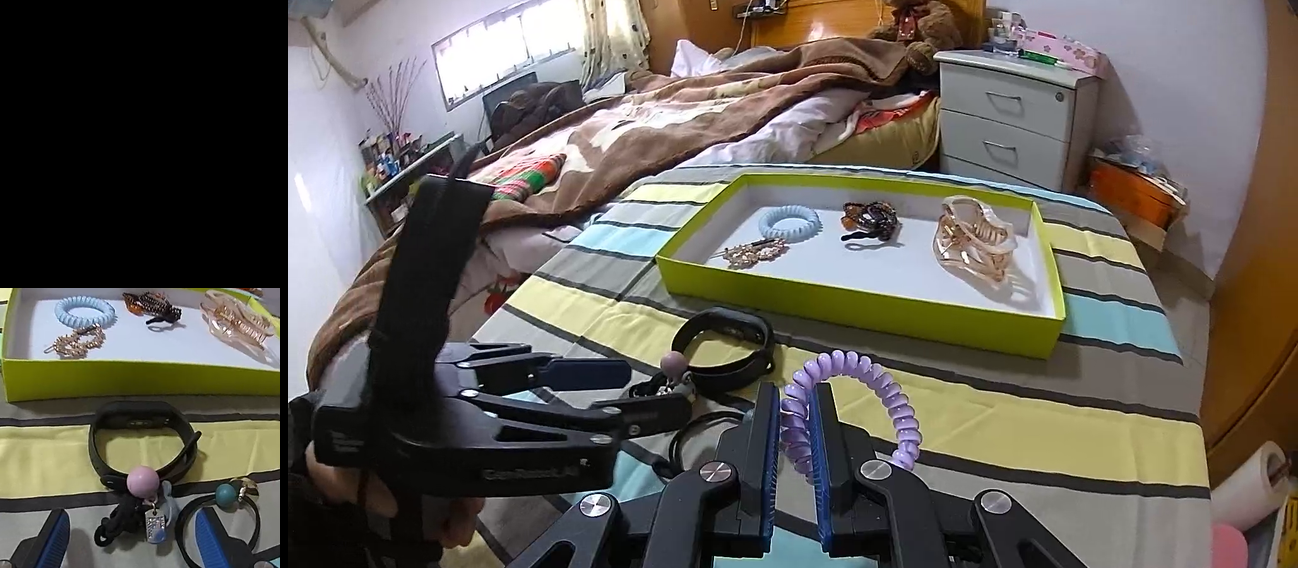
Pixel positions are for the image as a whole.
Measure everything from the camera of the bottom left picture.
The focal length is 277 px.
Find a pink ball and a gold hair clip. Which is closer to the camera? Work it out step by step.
Pink ball: at (143, 481), depth ≈ 12.3 cm
Gold hair clip: at (78, 342), depth ≈ 20.4 cm
Depths: 12.3 < 20.4
Closer to the camera: pink ball
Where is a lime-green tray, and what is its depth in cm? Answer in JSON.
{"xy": [158, 377], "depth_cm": 17.5}
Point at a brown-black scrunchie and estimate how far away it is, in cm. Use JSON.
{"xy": [153, 305], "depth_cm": 25.1}
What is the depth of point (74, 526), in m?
0.13
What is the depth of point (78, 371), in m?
0.15
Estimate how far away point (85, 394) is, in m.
0.17
